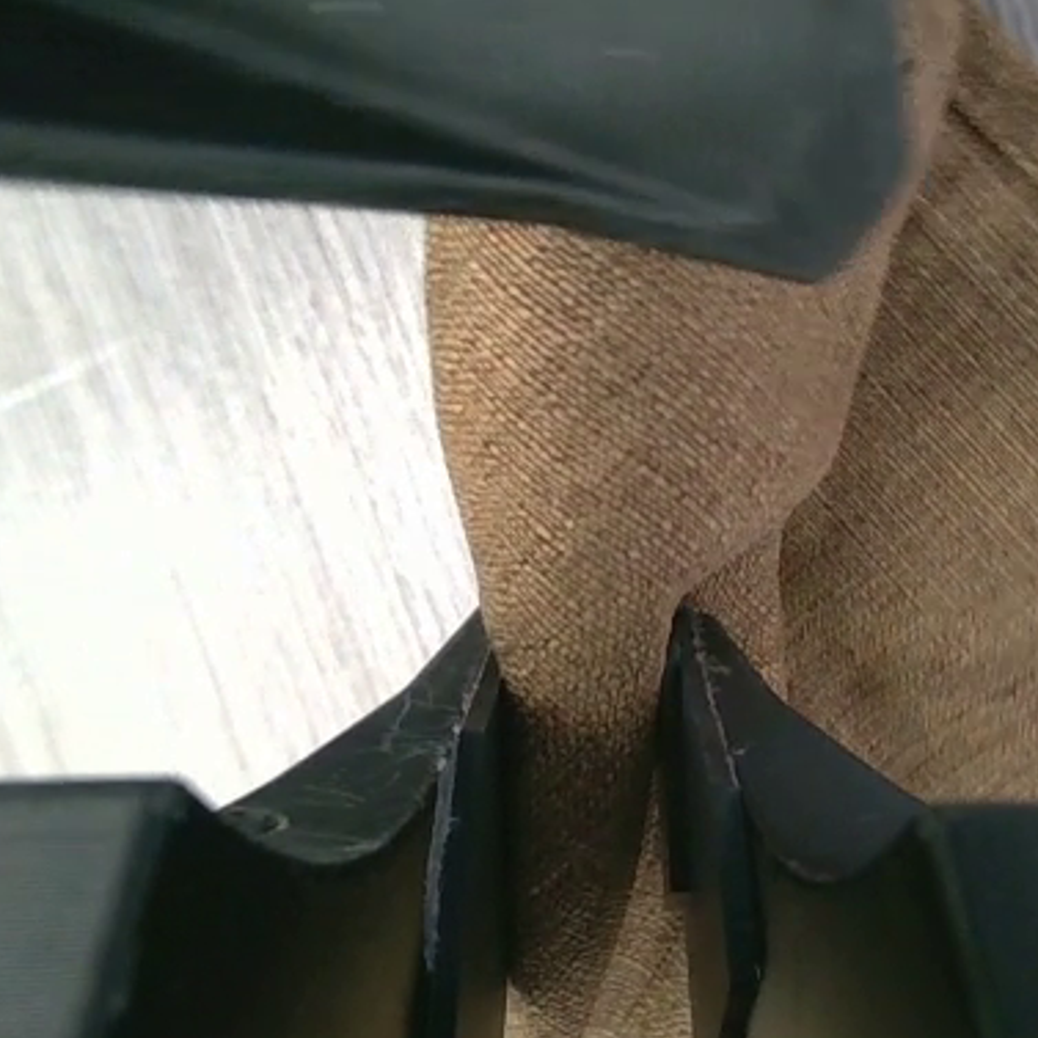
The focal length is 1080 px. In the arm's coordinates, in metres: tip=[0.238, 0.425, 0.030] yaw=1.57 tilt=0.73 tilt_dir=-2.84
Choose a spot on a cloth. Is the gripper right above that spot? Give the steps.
Cloth: at (1017, 494)
Going straight down, the gripper lands at: (624, 610)
Gap right in the image ~ 0.054 m
Gap up in the image ~ 0.020 m
Image right, in the arm's axes = (cos(yaw), sin(yaw)) = (cos(1.57), sin(1.57)) = (0.001, 1.000)
Image up, in the arm's axes = (-sin(yaw), cos(yaw)) = (-1.000, 0.001)
Move = gap right * image right + gap up * image up = 0.054 * (0.001, 1.000) + 0.020 * (-1.000, 0.001) = (-0.020, 0.054) m
Goal = tip + move = (0.238, 0.425) + (-0.020, 0.054) = (0.218, 0.479) m
Length of the move = sqrt((-0.020)**2 + 0.054**2) = 0.058 m
Lined up (within 0.02 m)? 0.058 >= 0.02, so no
